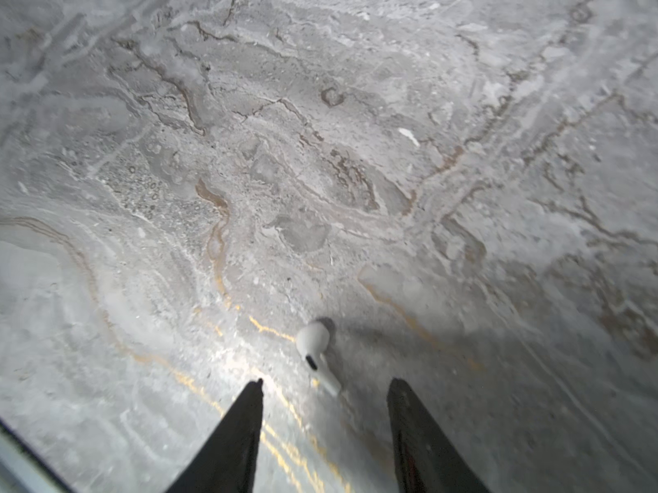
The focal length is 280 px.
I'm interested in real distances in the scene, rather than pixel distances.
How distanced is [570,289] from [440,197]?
0.224 feet

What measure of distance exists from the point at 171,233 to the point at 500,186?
0.184 m

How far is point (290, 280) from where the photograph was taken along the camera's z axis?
0.487ft

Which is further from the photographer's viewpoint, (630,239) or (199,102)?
(199,102)

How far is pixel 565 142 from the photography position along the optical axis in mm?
136

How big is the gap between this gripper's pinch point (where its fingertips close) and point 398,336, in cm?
5.4

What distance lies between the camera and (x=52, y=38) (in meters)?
0.212

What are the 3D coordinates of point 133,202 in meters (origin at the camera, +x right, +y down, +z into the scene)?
(-0.125, -0.026, 0.173)

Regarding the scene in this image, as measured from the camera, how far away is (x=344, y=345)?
0.139 meters

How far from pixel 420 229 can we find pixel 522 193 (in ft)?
0.169

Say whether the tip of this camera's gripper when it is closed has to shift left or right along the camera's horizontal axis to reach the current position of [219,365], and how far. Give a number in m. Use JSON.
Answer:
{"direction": "left", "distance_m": 0.056}

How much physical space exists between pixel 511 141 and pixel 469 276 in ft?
0.228

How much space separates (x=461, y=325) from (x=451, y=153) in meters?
0.082

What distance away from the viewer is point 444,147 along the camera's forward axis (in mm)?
146

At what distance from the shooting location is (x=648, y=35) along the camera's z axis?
0.138m

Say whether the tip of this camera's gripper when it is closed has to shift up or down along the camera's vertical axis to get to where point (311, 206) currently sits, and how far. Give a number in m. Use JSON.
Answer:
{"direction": "up", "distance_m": 0.069}

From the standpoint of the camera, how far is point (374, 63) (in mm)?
161

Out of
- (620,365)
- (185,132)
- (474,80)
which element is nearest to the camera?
(620,365)

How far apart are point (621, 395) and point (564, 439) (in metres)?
0.029

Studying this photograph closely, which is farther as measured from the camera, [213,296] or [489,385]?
[213,296]

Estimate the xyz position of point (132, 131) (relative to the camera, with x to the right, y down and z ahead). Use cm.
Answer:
(-13.3, -7.3, 18.3)

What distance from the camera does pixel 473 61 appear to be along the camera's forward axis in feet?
0.494

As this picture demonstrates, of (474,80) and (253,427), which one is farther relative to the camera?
(474,80)

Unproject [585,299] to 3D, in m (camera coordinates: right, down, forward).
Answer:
(0.114, 0.022, 0.125)

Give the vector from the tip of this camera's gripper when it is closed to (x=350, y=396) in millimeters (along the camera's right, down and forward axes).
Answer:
(12, 19, 39)

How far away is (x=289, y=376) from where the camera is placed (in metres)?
0.140

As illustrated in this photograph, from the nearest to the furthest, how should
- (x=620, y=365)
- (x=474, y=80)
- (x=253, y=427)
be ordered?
(x=253, y=427)
(x=620, y=365)
(x=474, y=80)
